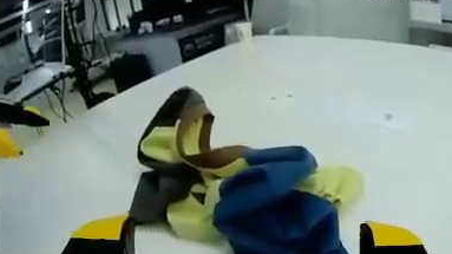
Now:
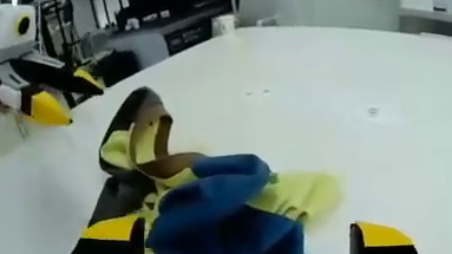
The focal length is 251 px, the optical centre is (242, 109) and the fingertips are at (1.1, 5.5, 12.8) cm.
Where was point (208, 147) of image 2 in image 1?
[247, 142]
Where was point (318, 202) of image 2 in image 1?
[346, 193]
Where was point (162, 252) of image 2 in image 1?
[224, 230]
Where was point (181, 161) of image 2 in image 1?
[229, 153]
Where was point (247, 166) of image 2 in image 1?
[296, 156]
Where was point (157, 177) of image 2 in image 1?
[206, 168]
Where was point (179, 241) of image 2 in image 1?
[239, 220]
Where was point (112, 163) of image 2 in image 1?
[154, 157]
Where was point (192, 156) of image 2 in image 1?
[240, 148]
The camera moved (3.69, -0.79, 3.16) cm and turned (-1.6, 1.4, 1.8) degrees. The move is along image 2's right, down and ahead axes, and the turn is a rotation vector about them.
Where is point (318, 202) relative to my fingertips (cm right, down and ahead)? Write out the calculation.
Match in image 1: (346, 193)
Lens distortion: too large to triangulate
Depth by eye ≈ 20.5 cm
Right of the camera ≈ 6.7 cm
Down from the camera ≈ 8.3 cm
Offset = (right, down, depth) - fingertips = (6.7, 8.3, 20.5) - (1.1, 5.5, 12.8) = (5.6, 2.8, 7.7) cm
Between the fingers? no
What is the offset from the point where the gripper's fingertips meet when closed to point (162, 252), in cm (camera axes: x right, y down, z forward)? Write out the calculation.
Match in image 1: (224, 230)
Lens distortion: too large to triangulate
Depth by eye ≈ 13.4 cm
Right of the camera ≈ -5.1 cm
Down from the camera ≈ 9.0 cm
Offset = (right, down, depth) - fingertips = (-5.1, 9.0, 13.4) - (1.1, 5.5, 12.8) = (-6.2, 3.5, 0.6) cm
Between the fingers? no
